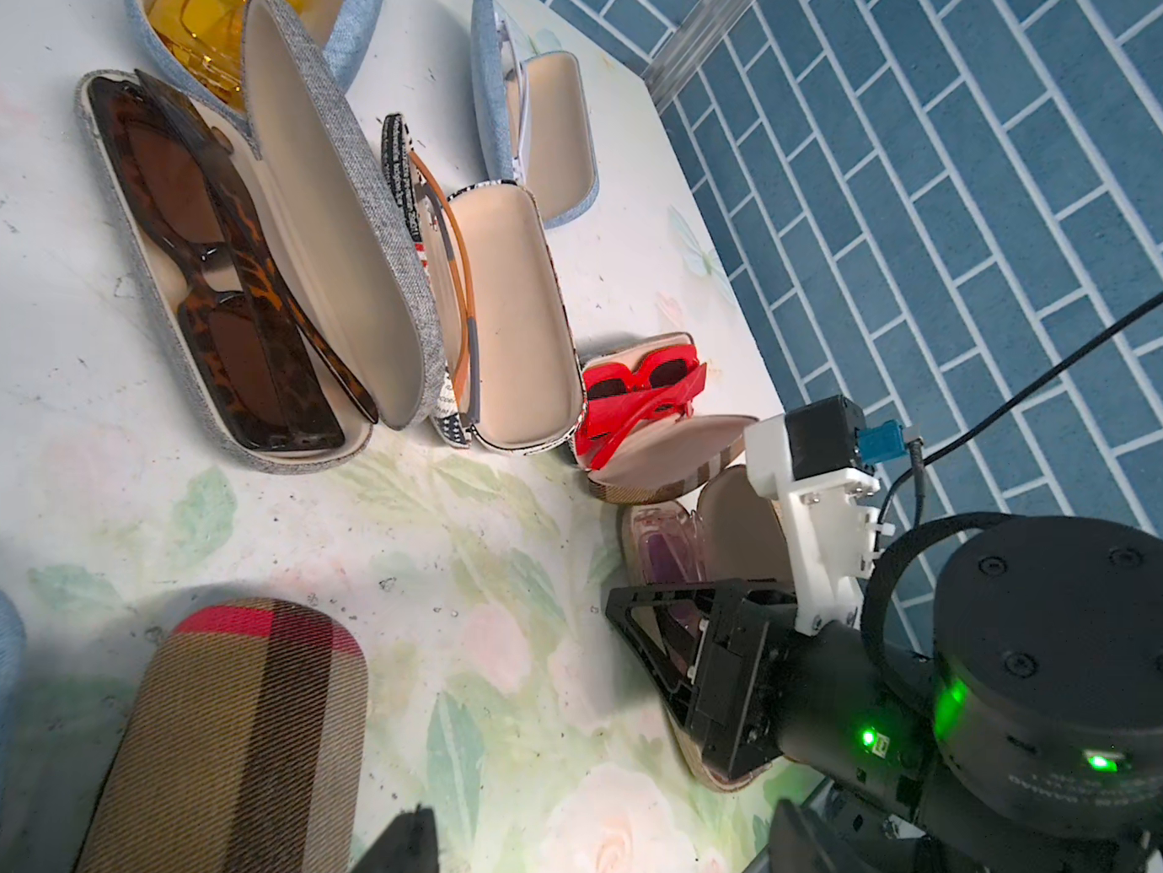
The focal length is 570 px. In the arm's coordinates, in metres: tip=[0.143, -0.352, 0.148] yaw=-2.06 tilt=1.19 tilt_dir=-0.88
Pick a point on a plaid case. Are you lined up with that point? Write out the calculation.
Plaid case: at (219, 832)
Where the gripper would land if lowered vertically: (342, 836)
Offset right in the image ~ -0.033 m
Offset up in the image ~ 0.000 m
Image right, in the arm's axes = (cos(yaw), sin(yaw)) = (cos(-2.06), sin(-2.06)) = (-0.470, -0.883)
Image up, in the arm's axes = (-sin(yaw), cos(yaw)) = (0.883, -0.470)
Move = offset right * image right + offset up * image up = -0.033 * (-0.470, -0.883) + 0.000 * (0.883, -0.470) = (0.016, 0.029) m
Goal = tip + move = (0.143, -0.352) + (0.016, 0.029) = (0.159, -0.323) m
Distance to move = sqrt(0.016**2 + 0.029**2) = 0.033 m
Lined up (within 0.02 m)? 0.033 >= 0.02, so no
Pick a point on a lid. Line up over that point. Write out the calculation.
Lid: at (371, 305)
Where the gripper would land if lowered vertically: (342, 836)
Offset right in the image ~ -0.037 m, ignoring height (the point only appears right of the landing spot because of the viewpoint)
Offset up in the image ~ 0.161 m
Image right, in the arm's axes = (cos(yaw), sin(yaw)) = (cos(-2.06), sin(-2.06)) = (-0.470, -0.883)
Image up, in the arm's axes = (-sin(yaw), cos(yaw)) = (0.883, -0.470)
Move = offset right * image right + offset up * image up = -0.037 * (-0.470, -0.883) + 0.161 * (0.883, -0.470) = (0.160, -0.043) m
Goal = tip + move = (0.143, -0.352) + (0.160, -0.043) = (0.303, -0.395) m
Distance to move = sqrt(0.160**2 + (-0.043)**2) = 0.166 m
Lined up to begin with (within 0.02 m)? 0.166 >= 0.02, so no
